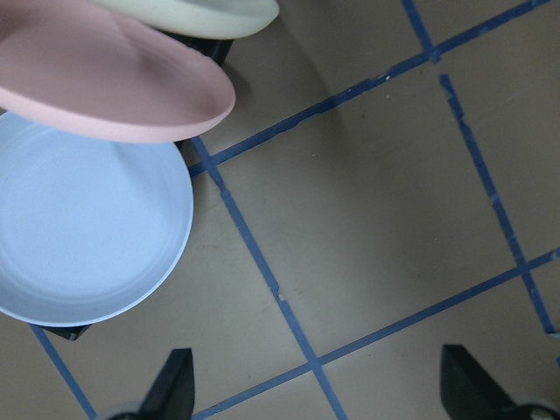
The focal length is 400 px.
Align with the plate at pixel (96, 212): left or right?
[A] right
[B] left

[B]

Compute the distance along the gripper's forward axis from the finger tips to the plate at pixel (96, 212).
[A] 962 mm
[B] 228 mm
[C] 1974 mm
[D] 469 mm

[B]

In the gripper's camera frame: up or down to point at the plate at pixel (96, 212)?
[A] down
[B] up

[B]

